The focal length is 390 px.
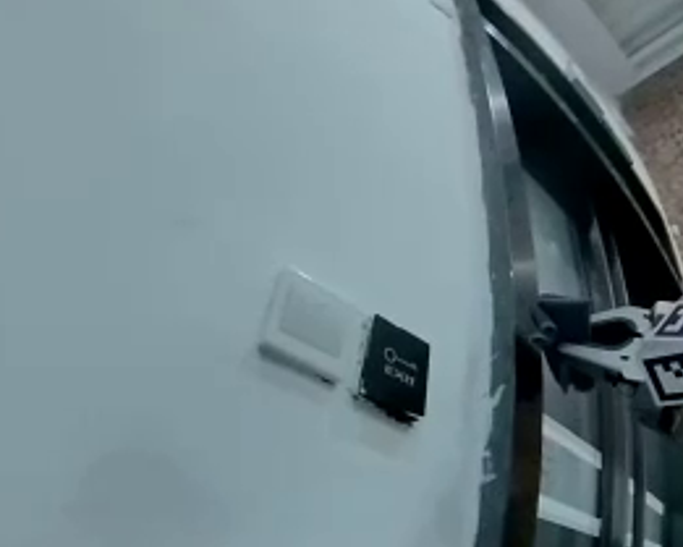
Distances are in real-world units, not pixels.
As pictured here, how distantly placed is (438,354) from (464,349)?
0.172 ft

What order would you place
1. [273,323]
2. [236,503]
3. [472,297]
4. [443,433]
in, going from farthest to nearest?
[472,297], [443,433], [273,323], [236,503]

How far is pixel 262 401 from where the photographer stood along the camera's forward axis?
0.992ft

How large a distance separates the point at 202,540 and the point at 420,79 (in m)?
0.797

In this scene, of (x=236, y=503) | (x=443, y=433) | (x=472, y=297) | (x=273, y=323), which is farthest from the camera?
(x=472, y=297)

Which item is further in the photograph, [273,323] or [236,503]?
[273,323]

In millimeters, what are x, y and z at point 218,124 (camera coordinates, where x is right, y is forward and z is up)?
(-122, 398, 159)

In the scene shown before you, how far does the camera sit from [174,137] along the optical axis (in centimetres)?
35.7

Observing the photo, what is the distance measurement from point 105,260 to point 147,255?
0.112ft

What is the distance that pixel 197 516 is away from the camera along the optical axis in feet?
0.762

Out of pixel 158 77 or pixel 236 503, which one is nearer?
pixel 236 503

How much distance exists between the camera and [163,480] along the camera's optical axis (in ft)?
0.755

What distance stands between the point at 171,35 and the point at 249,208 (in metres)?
0.245

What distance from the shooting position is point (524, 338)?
514 millimetres

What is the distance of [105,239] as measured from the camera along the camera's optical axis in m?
0.278

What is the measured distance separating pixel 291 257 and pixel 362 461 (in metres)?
0.204

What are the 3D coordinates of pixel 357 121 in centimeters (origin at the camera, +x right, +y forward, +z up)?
(2.5, 55.0, 20.8)

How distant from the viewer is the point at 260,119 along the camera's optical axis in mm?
438

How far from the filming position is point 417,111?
67.3 cm

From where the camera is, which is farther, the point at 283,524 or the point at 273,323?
the point at 273,323

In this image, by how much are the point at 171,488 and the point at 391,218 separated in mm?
389

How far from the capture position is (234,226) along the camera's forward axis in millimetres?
356

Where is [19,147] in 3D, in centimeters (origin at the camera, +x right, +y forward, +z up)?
(-25.5, 26.0, 11.7)
